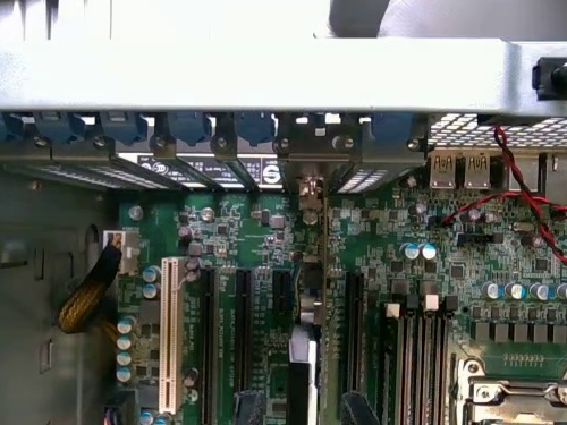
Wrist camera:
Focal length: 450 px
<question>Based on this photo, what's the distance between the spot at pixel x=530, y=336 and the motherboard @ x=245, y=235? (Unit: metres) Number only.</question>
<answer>0.167</answer>
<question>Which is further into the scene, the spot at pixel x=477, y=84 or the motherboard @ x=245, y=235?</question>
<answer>motherboard @ x=245, y=235</answer>
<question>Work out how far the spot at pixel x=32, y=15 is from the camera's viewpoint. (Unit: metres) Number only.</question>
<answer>0.283</answer>
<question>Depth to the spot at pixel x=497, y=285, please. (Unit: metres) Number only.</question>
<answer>0.243</answer>
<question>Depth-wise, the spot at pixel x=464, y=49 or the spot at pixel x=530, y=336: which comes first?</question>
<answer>spot at pixel x=464, y=49</answer>
